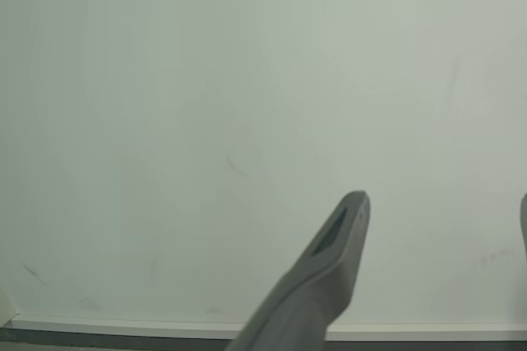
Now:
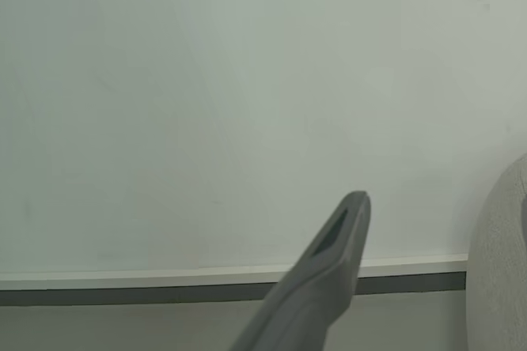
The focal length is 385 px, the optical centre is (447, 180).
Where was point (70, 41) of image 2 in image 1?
[217, 140]
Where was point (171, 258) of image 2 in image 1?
hidden
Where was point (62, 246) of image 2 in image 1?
[178, 300]
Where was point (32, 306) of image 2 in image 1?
out of view
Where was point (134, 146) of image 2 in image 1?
[252, 221]
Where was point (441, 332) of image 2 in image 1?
out of view
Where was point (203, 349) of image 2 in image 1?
out of view
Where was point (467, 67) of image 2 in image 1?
out of view
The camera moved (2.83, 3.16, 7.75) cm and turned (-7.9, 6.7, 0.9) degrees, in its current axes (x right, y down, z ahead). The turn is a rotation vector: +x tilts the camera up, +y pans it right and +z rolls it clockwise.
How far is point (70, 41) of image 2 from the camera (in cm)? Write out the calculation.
Match in image 1: (217, 140)
Lens distortion: too large to triangulate
Depth by eye ≈ 40.1 cm
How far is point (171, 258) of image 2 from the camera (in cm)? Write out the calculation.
Match in image 1: hidden, so can't triangulate
Depth by eye ≈ 57.3 cm
